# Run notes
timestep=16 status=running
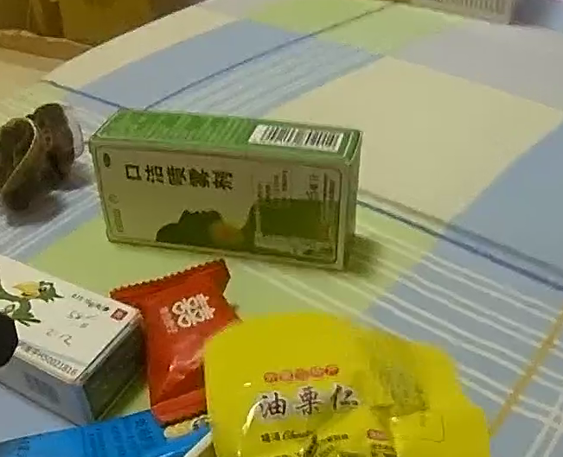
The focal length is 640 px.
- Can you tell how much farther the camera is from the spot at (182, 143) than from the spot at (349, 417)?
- 0.119 m.
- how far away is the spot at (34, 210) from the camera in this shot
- 0.328 m.
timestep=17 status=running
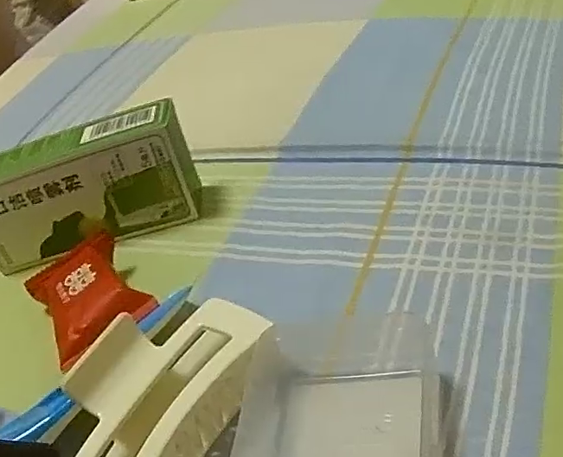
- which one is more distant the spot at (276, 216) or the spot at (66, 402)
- The spot at (276, 216).
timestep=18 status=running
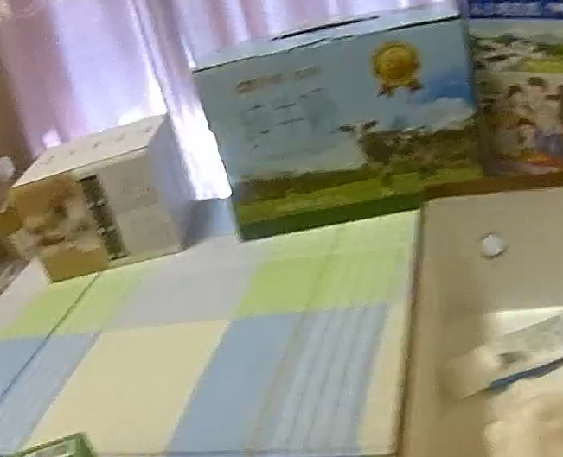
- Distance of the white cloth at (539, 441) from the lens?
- 0.304 m.
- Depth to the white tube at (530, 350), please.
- 0.419 m.
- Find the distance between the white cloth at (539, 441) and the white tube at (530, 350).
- 0.125 m.
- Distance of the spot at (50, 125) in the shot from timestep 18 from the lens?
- 1.795 m.
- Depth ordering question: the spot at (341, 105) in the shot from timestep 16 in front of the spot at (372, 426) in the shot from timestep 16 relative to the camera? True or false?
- False.
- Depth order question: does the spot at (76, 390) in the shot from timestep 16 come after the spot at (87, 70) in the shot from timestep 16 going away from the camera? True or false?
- False.
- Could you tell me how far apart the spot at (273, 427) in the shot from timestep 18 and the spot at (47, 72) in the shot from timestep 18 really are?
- 1.557 m.
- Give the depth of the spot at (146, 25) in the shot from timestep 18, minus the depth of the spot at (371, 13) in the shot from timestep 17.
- 1.145 m.
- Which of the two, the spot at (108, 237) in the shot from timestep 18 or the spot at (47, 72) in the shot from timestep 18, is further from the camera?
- The spot at (47, 72) in the shot from timestep 18.
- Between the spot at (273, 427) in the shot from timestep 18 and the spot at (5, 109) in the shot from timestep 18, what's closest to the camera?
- The spot at (273, 427) in the shot from timestep 18.
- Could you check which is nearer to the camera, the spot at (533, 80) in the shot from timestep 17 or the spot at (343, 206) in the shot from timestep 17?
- The spot at (343, 206) in the shot from timestep 17.
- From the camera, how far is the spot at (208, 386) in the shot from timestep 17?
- 0.197 m.
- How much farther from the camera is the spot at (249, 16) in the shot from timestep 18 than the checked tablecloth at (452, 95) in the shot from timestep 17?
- 1.222 m.
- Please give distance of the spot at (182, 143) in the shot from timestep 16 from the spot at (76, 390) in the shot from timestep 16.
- 0.111 m.
